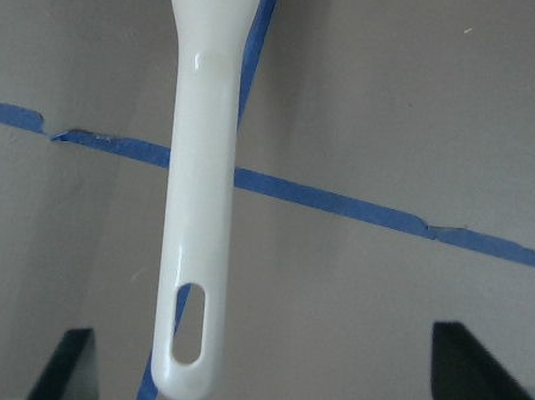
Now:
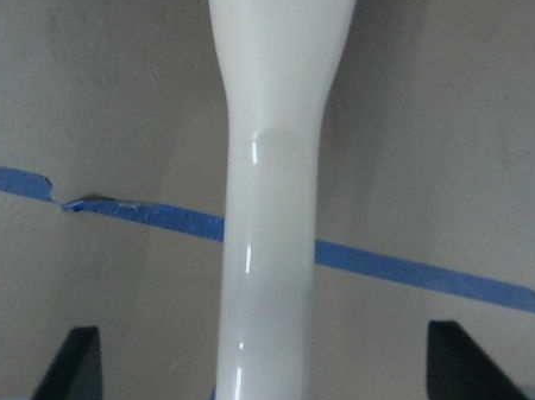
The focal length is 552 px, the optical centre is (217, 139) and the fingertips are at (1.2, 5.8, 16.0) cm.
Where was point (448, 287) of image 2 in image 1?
[353, 213]
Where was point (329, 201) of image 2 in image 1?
[261, 139]
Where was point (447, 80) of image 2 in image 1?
[350, 45]
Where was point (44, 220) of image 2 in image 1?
[36, 148]
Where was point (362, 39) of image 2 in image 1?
[286, 12]
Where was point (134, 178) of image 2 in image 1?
[109, 116]
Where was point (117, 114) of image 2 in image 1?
[98, 64]
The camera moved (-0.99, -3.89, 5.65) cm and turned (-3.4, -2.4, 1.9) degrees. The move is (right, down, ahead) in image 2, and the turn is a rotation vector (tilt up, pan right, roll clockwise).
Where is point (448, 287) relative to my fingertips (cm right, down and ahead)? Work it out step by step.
Same point in image 1: (353, 213)
Lens distortion: small
Corrected for the turn = (353, 213) rotated by (3.4, 2.4, -1.9) degrees = (379, 176)
Parallax in y = 176 - 287 = -111 px
Pixels from centre = 176 - 139 = 37 px
Depth = (focal length * move down - pixels from centre * move ahead) / parallax = (552 * (-3.89) - 37 * 5.65) / (-111) = (-2147.28 - 209.05) / (-111) = -2356.33 / (-111) = 21.2 cm
Right of the camera = (x - centre x) * depth / focal length = (448 - 217) * 21.2 / 552 = 8.9 cm
Down from the camera = (y - centre y) * depth / focal length = (287 - 139) * 21.2 / 552 = 5.7 cm
Offset = (right, down, depth) - fingertips = (8.9, 5.7, 21.2) - (1.2, 5.8, 16.0) = (7.7, -0.1, 5.2) cm
Would the fingertips close on that exact spot? no
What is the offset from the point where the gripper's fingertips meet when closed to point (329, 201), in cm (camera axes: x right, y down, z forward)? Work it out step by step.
Same point in image 1: (261, 139)
Lens distortion: small
Corrected for the turn = (261, 139) rotated by (3.4, 2.4, -1.9) degrees = (284, 104)
Parallax in y = 104 - 201 = -97 px
Pixels from centre = 104 - 139 = -35 px
Depth = (focal length * move down - pixels from centre * move ahead) / parallax = (552 * (-3.89) - (-35) * 5.65) / (-97) = (-2147.28 - (-197.75)) / (-97) = -1949.53 / (-97) = 20.1 cm
Right of the camera = (x - centre x) * depth / focal length = (329 - 217) * 20.1 / 552 = 4.1 cm
Down from the camera = (y - centre y) * depth / focal length = (201 - 139) * 20.1 / 552 = 2.3 cm
Offset = (right, down, depth) - fingertips = (4.1, 2.3, 20.1) - (1.2, 5.8, 16.0) = (2.9, -3.5, 4.1) cm
Would the fingertips close on that exact spot? no
